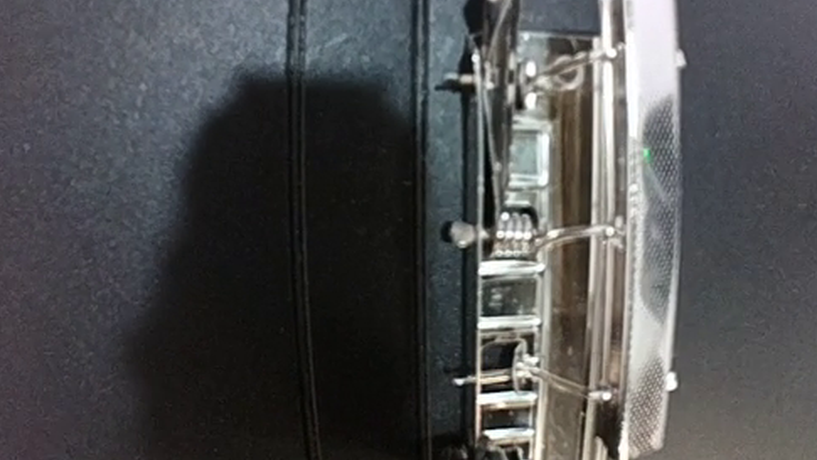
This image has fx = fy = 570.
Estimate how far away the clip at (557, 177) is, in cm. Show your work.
Real size ≈ 3.2 cm
Edges: (479, 175), (679, 182)
Apparent size = √((679 − 479)² + (182 − 175)²) = 200 px
Distance from the camera = focal length × real size / apparent size = 570 × 3.2 / 200 = 9.1 cm
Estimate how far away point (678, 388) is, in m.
0.110
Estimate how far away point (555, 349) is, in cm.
9.7
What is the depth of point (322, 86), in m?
0.085
